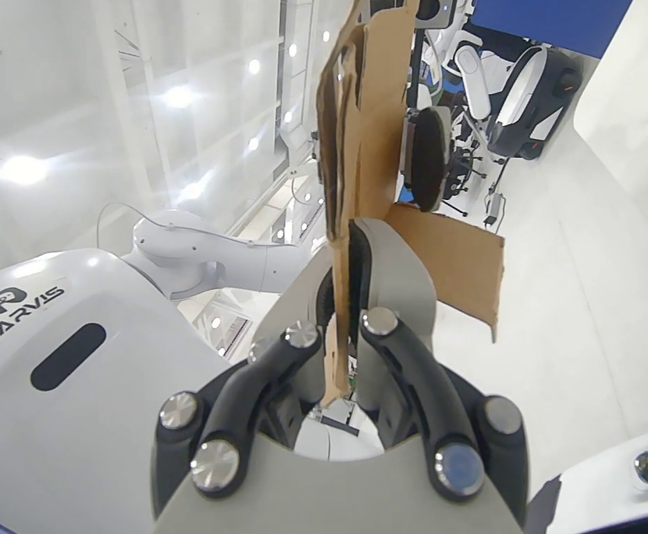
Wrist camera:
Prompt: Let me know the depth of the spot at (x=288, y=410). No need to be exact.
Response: The spot at (x=288, y=410) lies at roughly 8 centimeters from the camera.

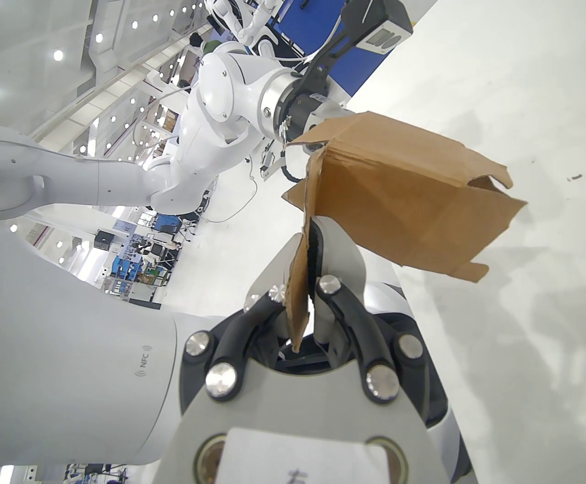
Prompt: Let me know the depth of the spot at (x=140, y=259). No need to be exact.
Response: The spot at (x=140, y=259) lies at roughly 438 centimeters from the camera.

